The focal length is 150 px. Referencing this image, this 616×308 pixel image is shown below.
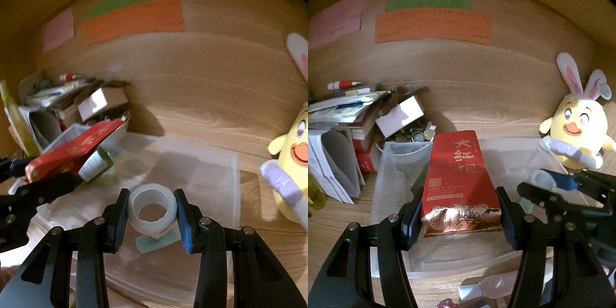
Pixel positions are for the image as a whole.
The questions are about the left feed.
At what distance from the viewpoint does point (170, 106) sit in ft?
0.88

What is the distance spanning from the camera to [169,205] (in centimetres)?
10.1

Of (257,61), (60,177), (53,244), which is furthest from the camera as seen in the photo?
(257,61)

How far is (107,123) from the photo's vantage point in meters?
0.18

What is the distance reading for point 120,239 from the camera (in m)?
0.07

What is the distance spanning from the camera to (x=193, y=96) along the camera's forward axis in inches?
9.32

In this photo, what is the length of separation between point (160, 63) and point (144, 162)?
0.575 feet

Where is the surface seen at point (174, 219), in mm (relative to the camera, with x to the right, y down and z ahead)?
(15, 46, 95)

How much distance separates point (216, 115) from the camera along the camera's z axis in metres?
0.24

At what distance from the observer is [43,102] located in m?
0.20

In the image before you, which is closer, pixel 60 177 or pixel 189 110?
pixel 60 177

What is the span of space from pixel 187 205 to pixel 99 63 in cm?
31.0

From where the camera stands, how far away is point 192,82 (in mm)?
220

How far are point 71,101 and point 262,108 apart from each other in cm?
34.7

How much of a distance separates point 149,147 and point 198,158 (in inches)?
3.66

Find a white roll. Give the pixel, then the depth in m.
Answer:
[152, 208], 0.190 m

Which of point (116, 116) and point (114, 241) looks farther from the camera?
point (116, 116)

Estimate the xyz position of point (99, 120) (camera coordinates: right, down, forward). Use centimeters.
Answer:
(-10.3, -6.3, 26.0)
